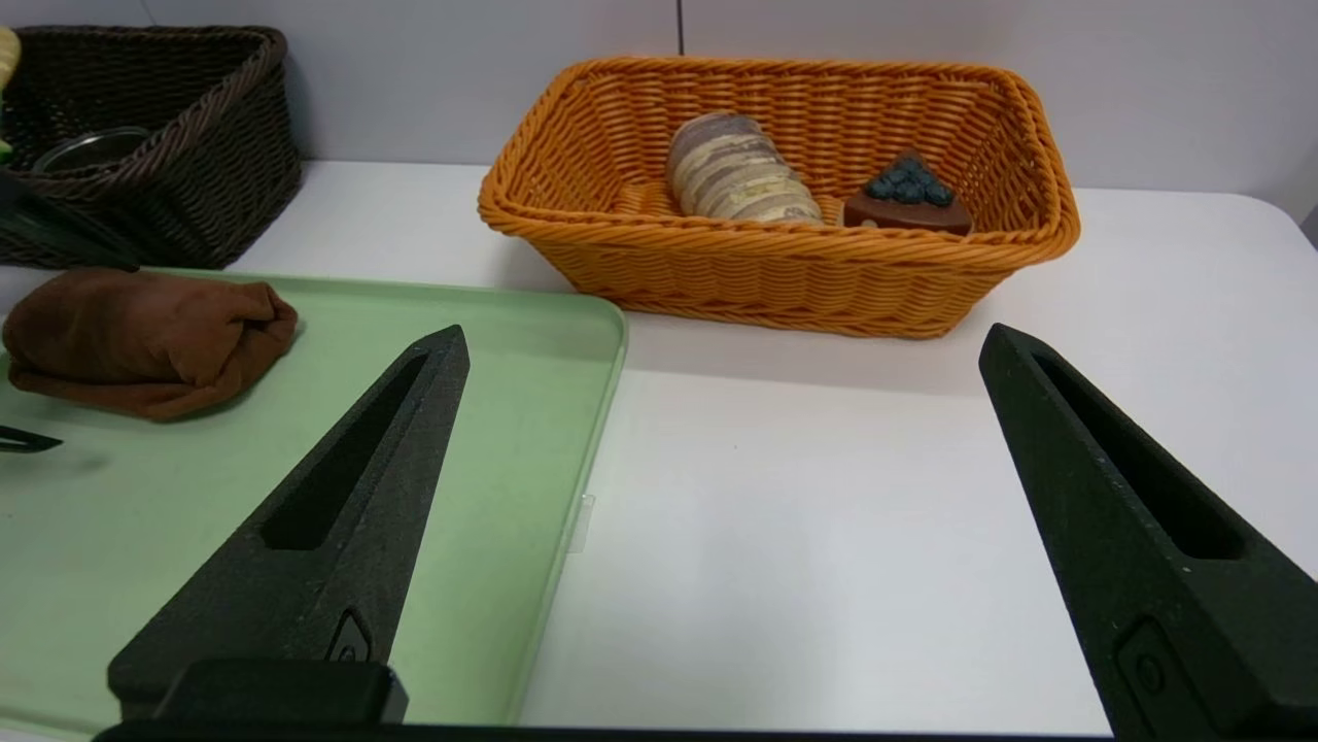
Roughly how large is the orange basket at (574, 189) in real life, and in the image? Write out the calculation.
True size ≈ 29.5 cm
Edges: (481, 189), (1074, 204)
Apparent size = sqrt((1074 - 481)^2 + (204 - 189)^2) = 593 px
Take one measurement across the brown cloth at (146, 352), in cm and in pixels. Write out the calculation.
True size ≈ 7.9 cm
Edges: (141, 416), (154, 274)
Apparent size = sqrt((154 - 141)^2 + (416 - 274)^2) = 143 px
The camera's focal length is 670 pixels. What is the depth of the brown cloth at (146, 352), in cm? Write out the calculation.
Depth = focal length * true size / apparent size = 670 * 7.9 / 143 = 37.0 cm
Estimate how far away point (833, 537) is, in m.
0.302
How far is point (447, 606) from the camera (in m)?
0.289
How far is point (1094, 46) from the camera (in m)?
0.409
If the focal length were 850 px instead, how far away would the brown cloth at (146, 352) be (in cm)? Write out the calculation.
Depth = focal length * true size / apparent size = 850 * 7.9 / 143 = 47.0 cm
